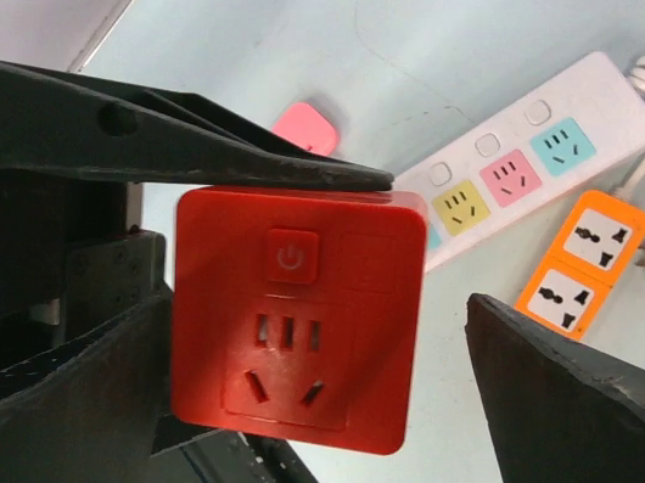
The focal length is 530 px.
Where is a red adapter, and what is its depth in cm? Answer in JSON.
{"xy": [299, 260], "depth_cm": 11.4}
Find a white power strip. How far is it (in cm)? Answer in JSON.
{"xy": [583, 122], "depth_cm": 37.5}
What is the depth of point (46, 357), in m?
0.099
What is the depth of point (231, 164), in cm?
13.3
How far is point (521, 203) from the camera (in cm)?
38.6
